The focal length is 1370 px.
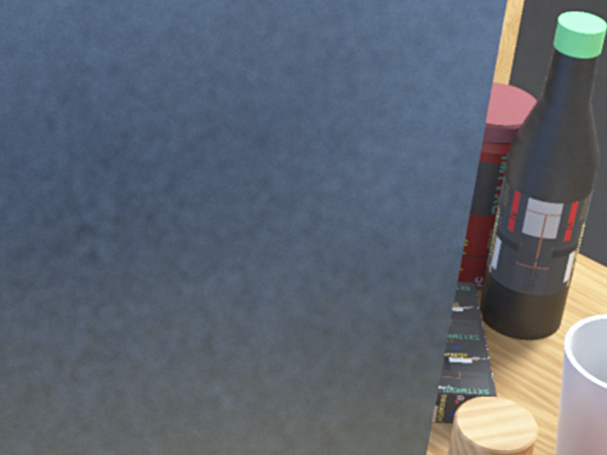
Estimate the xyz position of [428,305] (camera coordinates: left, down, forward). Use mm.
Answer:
(-43, 27, 472)

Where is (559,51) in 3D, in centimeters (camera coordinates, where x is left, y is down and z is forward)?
(-16.1, -11.1, 85.8)

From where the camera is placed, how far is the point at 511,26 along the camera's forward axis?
2.361 m

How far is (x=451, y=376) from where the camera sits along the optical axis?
0.878m

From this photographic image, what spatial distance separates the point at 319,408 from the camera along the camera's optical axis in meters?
0.468

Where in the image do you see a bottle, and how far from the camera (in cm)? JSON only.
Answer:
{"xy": [547, 191], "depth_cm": 89.0}

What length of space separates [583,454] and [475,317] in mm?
151

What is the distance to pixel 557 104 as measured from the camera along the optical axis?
0.871m

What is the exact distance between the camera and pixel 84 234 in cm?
37.0

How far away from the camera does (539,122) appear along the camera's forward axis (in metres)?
0.881

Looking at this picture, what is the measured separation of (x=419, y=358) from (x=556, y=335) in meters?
0.500

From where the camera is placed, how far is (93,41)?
0.340 m

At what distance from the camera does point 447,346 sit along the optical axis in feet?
2.965
